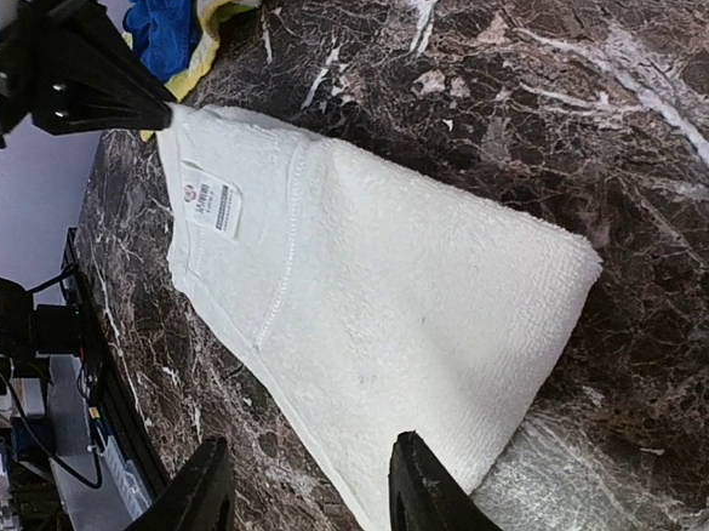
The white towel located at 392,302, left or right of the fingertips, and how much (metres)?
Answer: 0.030 m right
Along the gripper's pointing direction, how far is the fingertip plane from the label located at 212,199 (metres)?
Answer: 0.148 m
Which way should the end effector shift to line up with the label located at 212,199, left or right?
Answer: Left
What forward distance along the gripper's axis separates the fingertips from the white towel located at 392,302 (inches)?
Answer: 2.5 in
